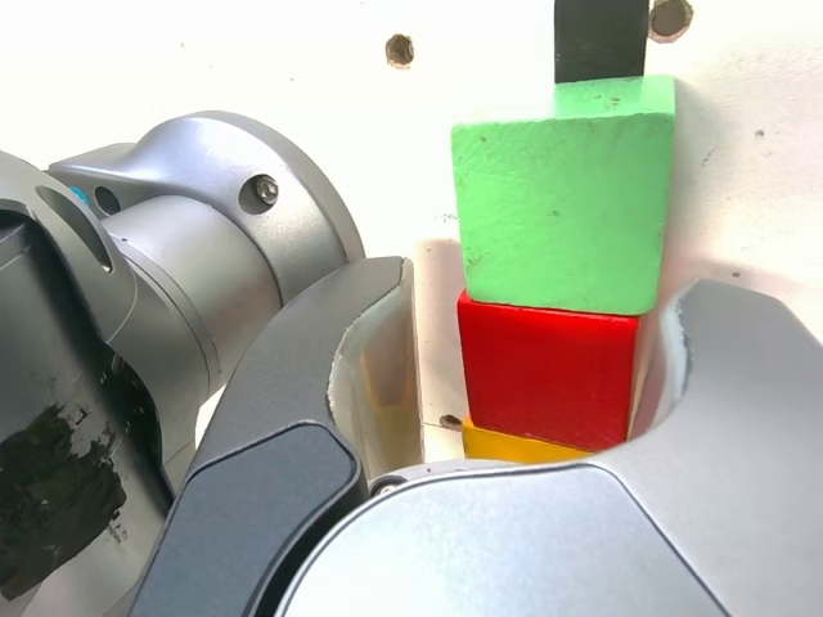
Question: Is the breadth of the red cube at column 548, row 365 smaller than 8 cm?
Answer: Yes

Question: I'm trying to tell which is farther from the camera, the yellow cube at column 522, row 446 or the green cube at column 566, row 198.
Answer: The yellow cube

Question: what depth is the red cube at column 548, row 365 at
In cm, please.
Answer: Around 11.7 cm

